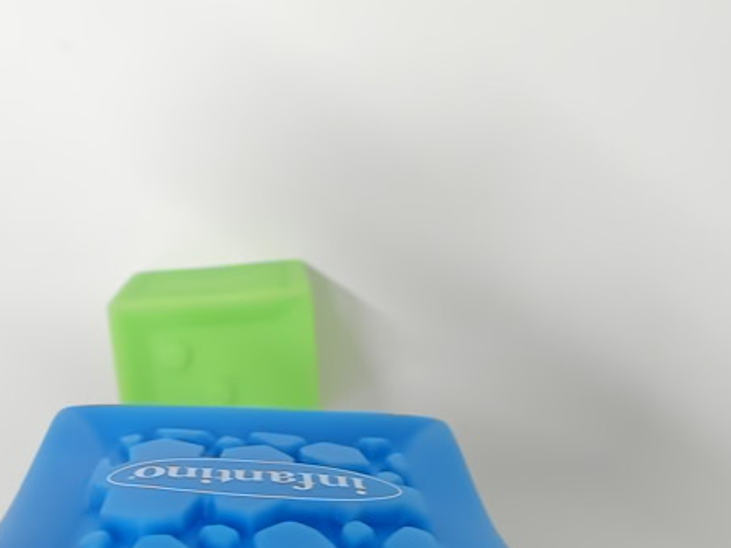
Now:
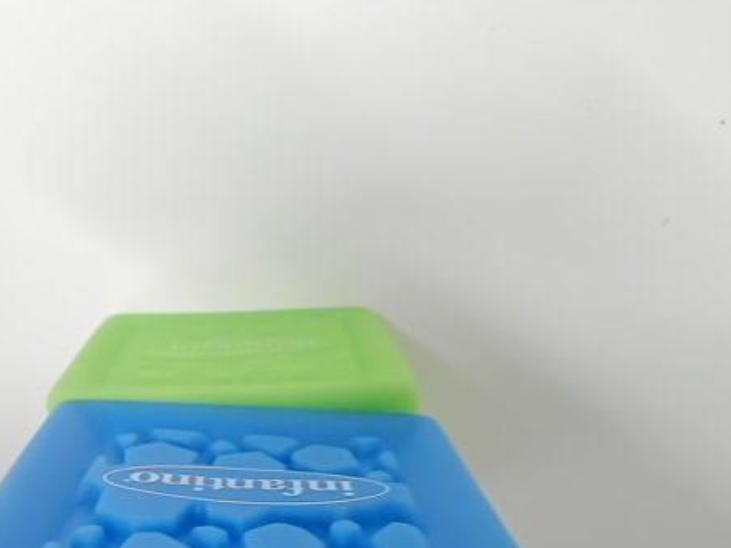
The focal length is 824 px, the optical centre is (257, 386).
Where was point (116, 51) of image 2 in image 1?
[133, 105]
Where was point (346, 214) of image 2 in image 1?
[282, 201]
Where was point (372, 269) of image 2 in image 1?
[301, 236]
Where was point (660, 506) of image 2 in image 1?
[499, 386]
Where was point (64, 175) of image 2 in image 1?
[102, 184]
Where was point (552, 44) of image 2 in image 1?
[404, 90]
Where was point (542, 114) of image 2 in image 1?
[401, 134]
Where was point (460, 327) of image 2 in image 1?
[360, 271]
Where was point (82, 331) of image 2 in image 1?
[116, 284]
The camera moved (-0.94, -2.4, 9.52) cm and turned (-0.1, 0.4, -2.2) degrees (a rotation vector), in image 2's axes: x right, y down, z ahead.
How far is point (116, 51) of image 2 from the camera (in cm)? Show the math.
Match in image 1: (133, 105)
Lens distortion: small
Corrected for the turn = (133, 105) rotated by (0.1, -0.4, 2.2) degrees = (138, 98)
Disparity in y = 98 − 51 = 47 px
Pixels from centre = 98 − 386 = -288 px
Depth = (focal length × move down − pixels from centre × move ahead) ÷ disparity = (824 × (-2.4) − (-288) × 9.52) ÷ 47 = (-1977.6 − (-2741.76)) ÷ 47 = 764.16 ÷ 47 = 16.3 cm
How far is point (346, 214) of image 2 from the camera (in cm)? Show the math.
Match in image 1: (282, 201)
Lens distortion: small
Corrected for the turn = (282, 201) rotated by (0.1, -0.4, 2.2) degrees = (283, 201)
Disparity in x = 283 − 346 = -63 px
Pixels from centre = 283 − 257 = 26 px
Depth = (focal length × move right − pixels from centre × move ahead) ÷ disparity = (824 × (-0.94) − 26 × 9.52) ÷ (-63) = (-774.56 − 247.52) ÷ (-63) = -1022.08 ÷ (-63) = 16.2 cm
